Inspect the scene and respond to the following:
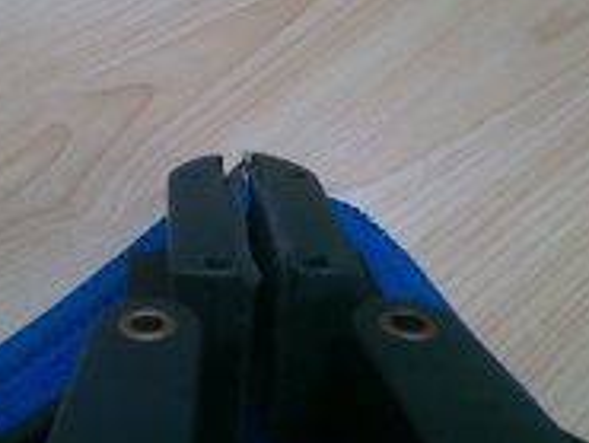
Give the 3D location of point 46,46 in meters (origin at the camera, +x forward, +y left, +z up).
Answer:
(0.174, 0.066, 0.047)

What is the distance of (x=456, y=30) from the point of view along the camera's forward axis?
0.21m

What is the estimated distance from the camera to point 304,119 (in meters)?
0.18

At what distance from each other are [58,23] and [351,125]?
8.4cm

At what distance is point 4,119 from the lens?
162mm

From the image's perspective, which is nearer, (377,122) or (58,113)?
(58,113)

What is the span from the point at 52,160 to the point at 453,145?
0.10 meters

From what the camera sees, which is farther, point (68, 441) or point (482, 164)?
point (482, 164)

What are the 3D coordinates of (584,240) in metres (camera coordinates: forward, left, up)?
(0.190, -0.071, -0.004)

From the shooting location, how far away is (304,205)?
9.6cm

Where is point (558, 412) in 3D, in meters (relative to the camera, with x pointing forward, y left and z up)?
(0.167, -0.056, -0.041)

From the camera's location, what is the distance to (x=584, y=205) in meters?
0.20

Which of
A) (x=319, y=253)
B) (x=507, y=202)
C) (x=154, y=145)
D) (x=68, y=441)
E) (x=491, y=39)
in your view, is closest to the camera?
(x=68, y=441)

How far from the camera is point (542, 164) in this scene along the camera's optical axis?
19.8 cm

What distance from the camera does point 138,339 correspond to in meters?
0.07

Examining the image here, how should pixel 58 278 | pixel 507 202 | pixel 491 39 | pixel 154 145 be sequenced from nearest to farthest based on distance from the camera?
pixel 58 278 < pixel 154 145 < pixel 507 202 < pixel 491 39

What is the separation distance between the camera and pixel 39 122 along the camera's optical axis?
164 mm

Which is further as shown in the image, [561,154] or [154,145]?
[561,154]

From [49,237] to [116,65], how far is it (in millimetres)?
53

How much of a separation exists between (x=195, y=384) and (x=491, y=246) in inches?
5.17

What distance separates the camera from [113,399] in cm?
6.1

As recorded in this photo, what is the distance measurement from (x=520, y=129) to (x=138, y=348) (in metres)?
0.16

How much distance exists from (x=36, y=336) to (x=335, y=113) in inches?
3.90
